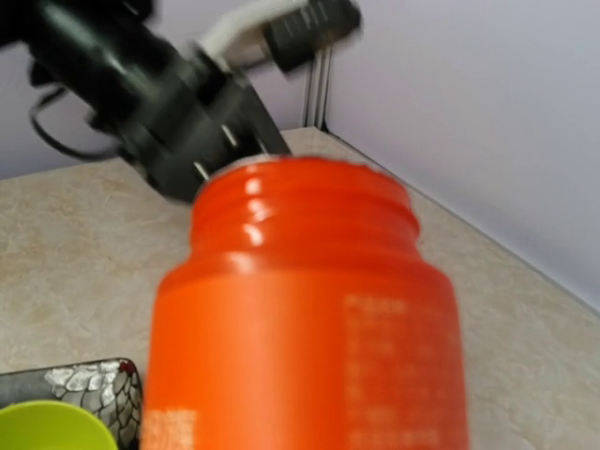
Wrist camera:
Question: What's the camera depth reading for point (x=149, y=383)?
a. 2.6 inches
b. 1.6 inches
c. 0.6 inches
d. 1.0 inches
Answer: a

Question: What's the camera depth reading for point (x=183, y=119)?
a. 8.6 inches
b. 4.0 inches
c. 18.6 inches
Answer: a

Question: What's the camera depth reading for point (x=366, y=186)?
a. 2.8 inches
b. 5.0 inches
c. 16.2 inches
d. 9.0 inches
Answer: a

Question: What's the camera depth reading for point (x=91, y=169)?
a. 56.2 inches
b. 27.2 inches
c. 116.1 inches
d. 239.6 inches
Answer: b

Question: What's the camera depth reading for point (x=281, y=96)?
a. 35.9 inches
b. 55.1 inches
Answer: a

